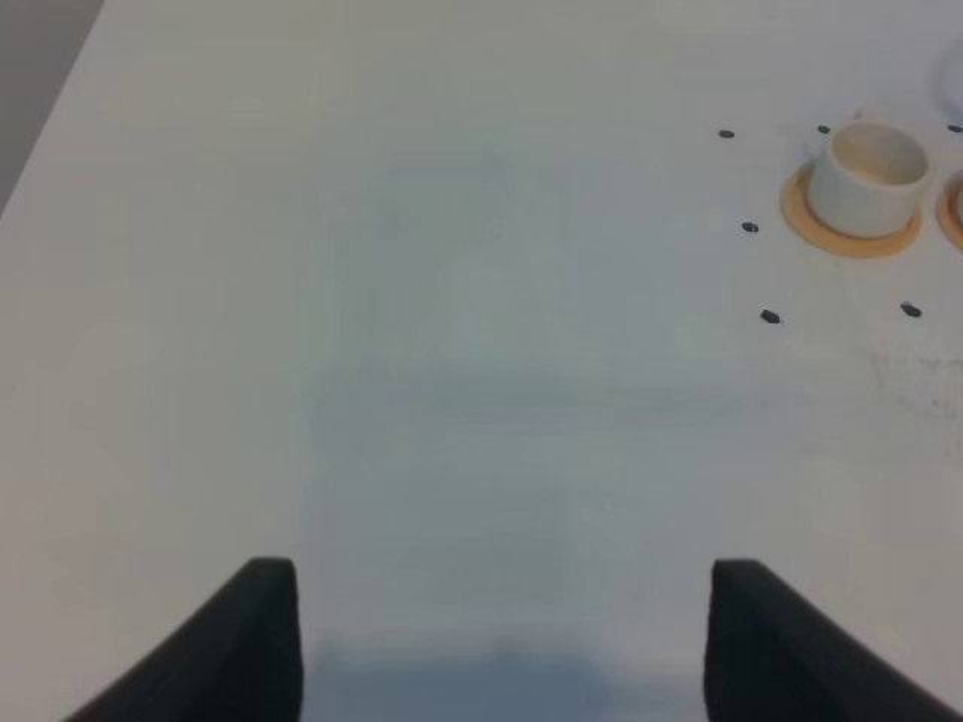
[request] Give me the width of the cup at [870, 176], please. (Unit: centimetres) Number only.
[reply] 4.8
